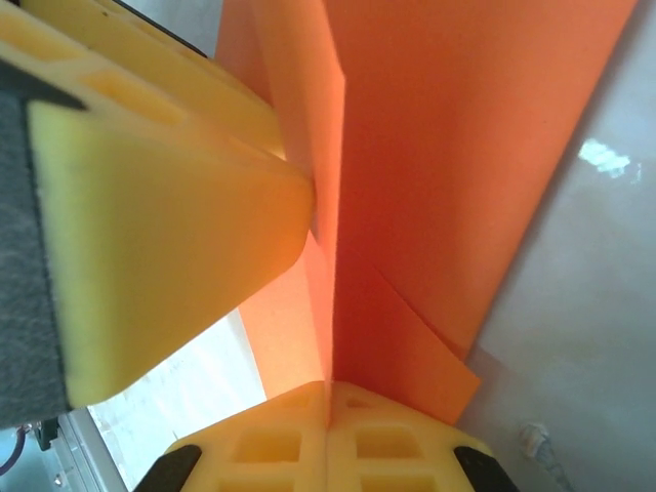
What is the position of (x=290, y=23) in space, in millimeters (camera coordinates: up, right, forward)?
(49, -8, 87)

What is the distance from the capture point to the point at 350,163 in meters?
0.08

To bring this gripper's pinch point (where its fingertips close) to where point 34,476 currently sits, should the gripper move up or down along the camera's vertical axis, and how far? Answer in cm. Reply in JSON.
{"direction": "down", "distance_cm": 16.8}

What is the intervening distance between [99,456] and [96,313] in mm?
262

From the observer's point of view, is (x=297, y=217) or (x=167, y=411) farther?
(x=167, y=411)

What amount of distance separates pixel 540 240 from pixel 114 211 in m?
0.06

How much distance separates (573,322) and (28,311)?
2.74 inches

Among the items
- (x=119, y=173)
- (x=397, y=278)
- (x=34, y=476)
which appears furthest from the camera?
(x=34, y=476)

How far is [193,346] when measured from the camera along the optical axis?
143 mm

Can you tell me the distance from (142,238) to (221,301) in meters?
0.02

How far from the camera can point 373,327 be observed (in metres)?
0.08

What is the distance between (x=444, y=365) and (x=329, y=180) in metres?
0.04

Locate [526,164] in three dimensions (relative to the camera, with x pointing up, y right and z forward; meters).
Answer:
(0.013, 0.030, 0.062)

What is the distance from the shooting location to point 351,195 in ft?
0.27

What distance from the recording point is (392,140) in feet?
0.24

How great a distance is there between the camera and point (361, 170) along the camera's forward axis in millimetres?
79

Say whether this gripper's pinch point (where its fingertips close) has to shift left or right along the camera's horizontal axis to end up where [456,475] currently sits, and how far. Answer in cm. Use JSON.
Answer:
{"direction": "right", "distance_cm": 1.7}

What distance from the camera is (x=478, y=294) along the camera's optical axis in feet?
0.23

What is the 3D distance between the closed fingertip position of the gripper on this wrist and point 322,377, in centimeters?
0.7

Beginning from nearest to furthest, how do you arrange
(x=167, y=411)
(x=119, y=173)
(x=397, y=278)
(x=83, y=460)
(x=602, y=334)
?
(x=119, y=173), (x=602, y=334), (x=397, y=278), (x=167, y=411), (x=83, y=460)

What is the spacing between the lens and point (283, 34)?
90mm

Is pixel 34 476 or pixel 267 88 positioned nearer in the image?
pixel 267 88

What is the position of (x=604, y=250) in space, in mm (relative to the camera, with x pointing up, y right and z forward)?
(0, 39, 56)

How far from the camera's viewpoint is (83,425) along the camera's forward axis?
0.851ft

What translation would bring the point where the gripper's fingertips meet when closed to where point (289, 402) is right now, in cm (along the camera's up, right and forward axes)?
(0.5, -0.8, -1.4)
